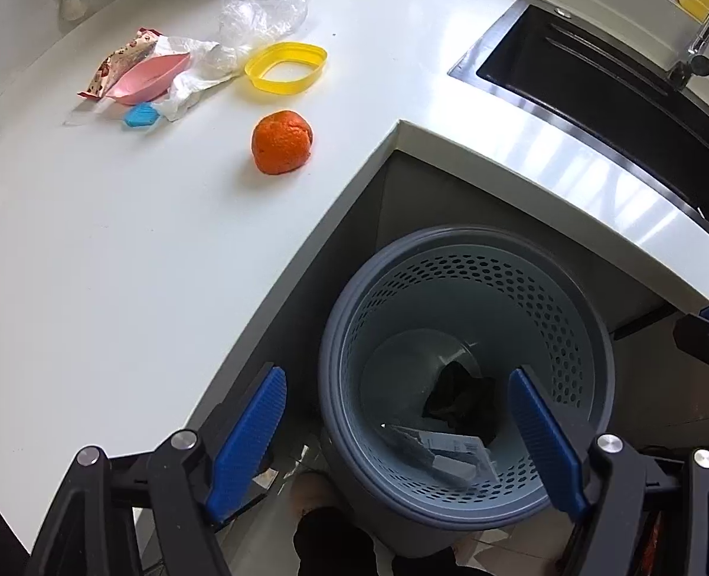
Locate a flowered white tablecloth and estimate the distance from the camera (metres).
I don't see a flowered white tablecloth.

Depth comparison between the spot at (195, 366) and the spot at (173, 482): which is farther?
The spot at (195, 366) lies farther out.

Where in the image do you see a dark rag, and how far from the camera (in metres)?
(463, 399), 0.45 m

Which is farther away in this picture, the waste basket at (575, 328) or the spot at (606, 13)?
The spot at (606, 13) is more distant.

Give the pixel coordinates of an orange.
(282, 142)

